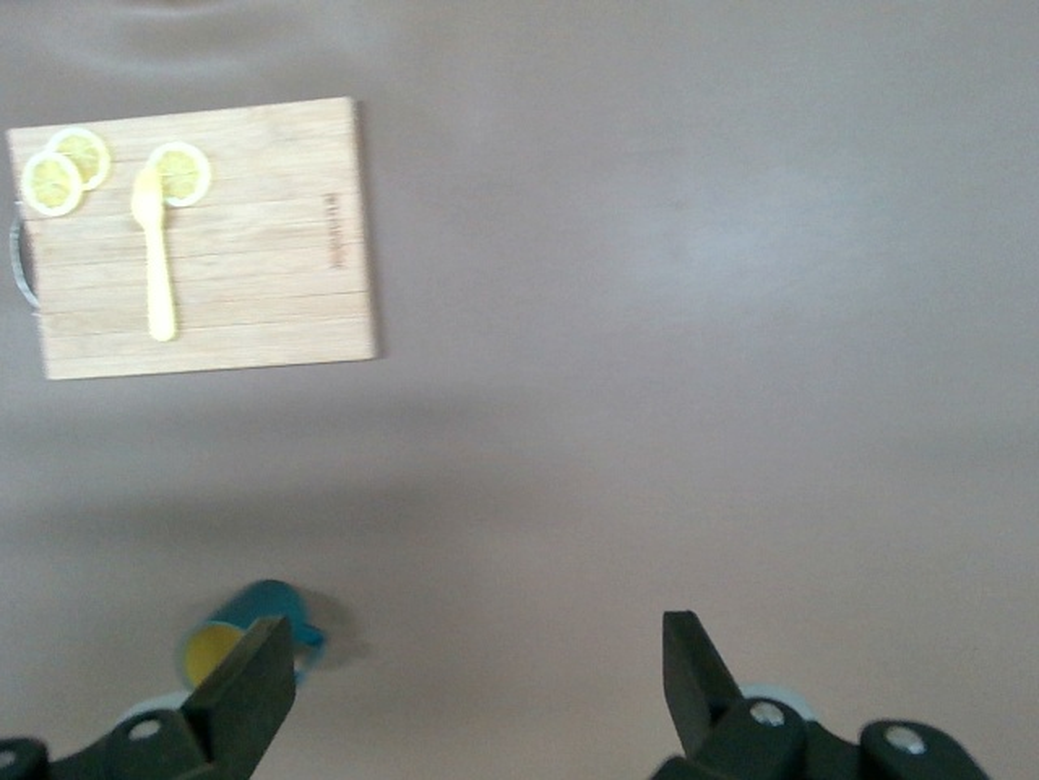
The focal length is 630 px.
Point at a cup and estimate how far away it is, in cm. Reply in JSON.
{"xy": [211, 641], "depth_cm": 54.3}
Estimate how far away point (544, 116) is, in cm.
56.6
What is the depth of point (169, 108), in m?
0.586
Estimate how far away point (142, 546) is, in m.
0.642
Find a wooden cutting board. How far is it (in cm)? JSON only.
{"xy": [268, 252], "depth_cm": 58.4}
